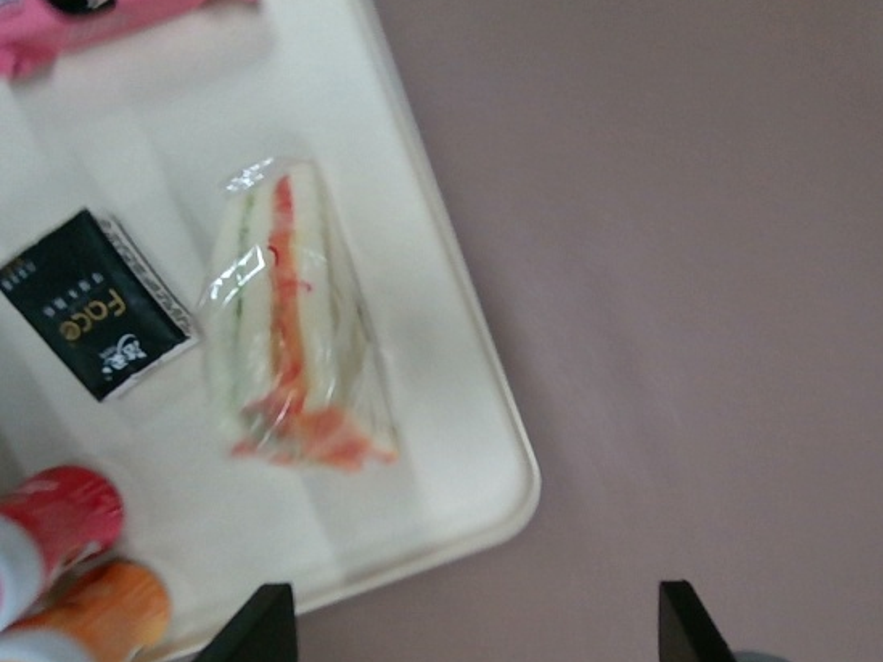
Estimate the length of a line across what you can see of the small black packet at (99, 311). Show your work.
Actual span ≈ 7.1 cm
Endpoints: (42, 236), (144, 369)
Span in the image = √((144 - 42)² + (369 - 236)²) = 168 px
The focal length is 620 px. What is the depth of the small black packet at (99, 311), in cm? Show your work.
Distance from the camera = focal length · actual span / span in the image = 620 · 7.1 / 168 = 26.2 cm
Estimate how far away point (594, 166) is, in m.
0.313
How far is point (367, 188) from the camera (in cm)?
30.5
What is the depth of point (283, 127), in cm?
29.8
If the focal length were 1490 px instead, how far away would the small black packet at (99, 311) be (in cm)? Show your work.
Distance from the camera = focal length · actual span / span in the image = 1490 · 7.1 / 168 = 63.0 cm
